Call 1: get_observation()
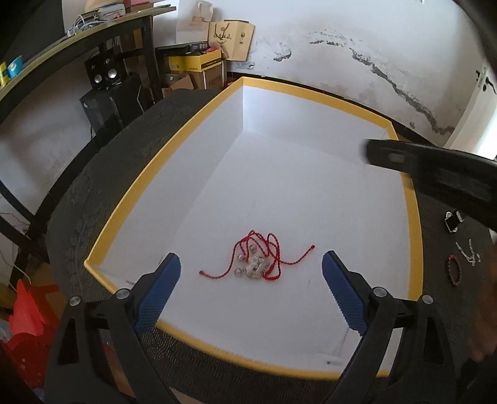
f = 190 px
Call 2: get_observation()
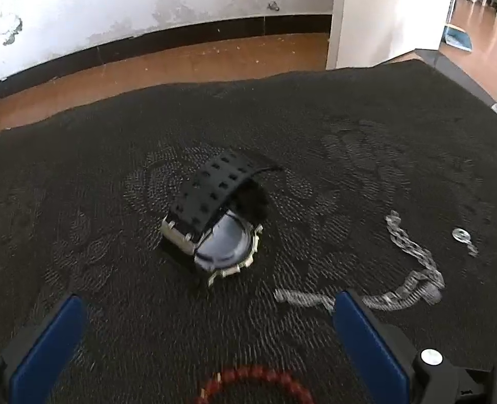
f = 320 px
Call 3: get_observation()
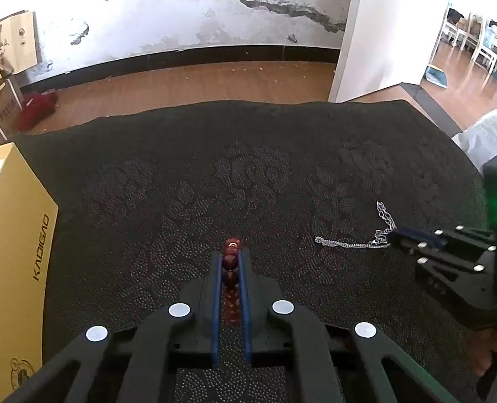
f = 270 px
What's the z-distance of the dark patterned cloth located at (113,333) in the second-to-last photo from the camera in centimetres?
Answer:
16.1 cm.
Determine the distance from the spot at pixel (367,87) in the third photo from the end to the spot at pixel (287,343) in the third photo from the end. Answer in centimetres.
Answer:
164.5 cm.
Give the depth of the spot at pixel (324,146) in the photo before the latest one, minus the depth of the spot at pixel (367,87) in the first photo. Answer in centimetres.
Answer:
-81.5 cm.
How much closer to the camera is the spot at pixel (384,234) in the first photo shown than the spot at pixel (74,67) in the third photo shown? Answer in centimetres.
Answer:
97.3 cm.
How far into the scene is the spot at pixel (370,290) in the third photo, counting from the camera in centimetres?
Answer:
23.3 cm.
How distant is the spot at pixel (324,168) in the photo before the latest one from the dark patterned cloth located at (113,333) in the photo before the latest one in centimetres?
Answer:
19.2 cm.
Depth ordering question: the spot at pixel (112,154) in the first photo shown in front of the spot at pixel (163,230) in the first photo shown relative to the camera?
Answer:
No.
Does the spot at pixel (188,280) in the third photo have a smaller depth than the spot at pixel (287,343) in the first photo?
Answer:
No.
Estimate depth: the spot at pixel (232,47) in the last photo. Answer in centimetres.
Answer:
132.9 cm.
